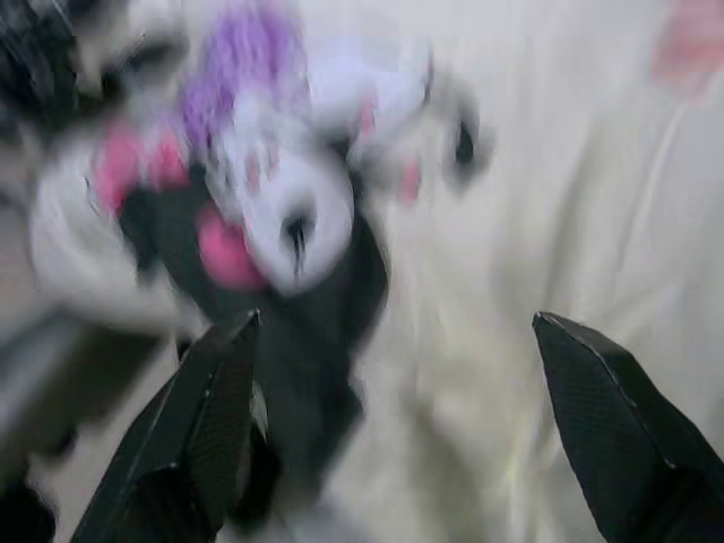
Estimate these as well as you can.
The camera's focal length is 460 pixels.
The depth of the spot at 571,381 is 94 mm.
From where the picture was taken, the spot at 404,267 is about 189 mm away.
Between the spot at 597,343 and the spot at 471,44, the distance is 178 mm.
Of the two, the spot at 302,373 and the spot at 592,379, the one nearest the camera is the spot at 592,379.
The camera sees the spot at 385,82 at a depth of 226 mm.
